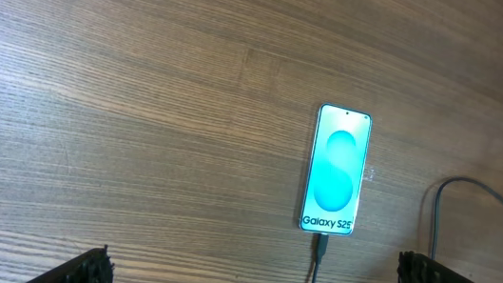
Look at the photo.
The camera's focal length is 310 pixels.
**Question:** I'm curious how long the phone is.
**Answer:** 14.5 cm

